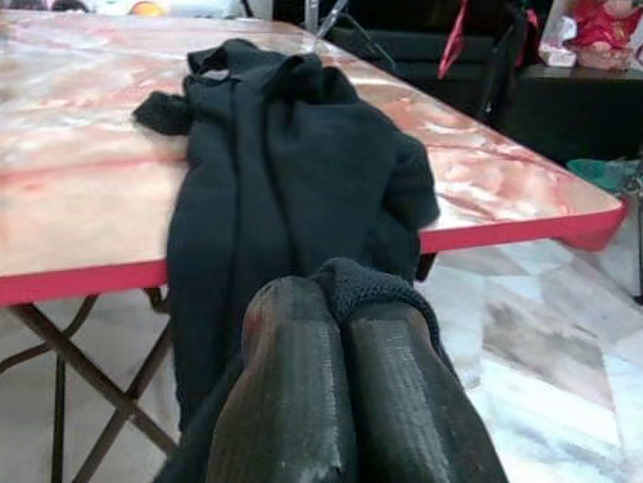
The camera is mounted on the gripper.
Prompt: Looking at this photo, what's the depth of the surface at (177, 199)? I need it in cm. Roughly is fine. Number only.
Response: 30

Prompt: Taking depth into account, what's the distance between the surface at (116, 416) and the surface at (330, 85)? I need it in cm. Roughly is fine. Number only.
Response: 53

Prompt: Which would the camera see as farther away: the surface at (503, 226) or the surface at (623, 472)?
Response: surface at (623, 472)

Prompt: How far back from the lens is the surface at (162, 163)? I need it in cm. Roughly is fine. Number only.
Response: 37

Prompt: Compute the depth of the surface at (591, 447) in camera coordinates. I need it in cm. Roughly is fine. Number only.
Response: 113

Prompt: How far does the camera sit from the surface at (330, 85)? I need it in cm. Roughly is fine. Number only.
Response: 42

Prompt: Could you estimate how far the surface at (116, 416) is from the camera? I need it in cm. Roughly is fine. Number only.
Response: 68

